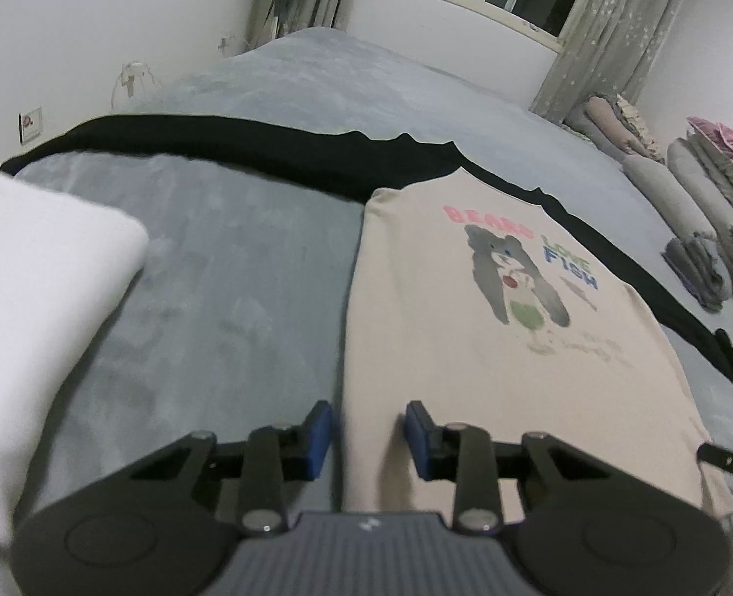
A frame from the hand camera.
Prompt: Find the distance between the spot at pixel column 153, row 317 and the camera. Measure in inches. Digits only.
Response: 6.6

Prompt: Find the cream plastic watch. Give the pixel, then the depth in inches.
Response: No cream plastic watch in this image.

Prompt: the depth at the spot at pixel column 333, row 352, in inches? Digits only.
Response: 7.7

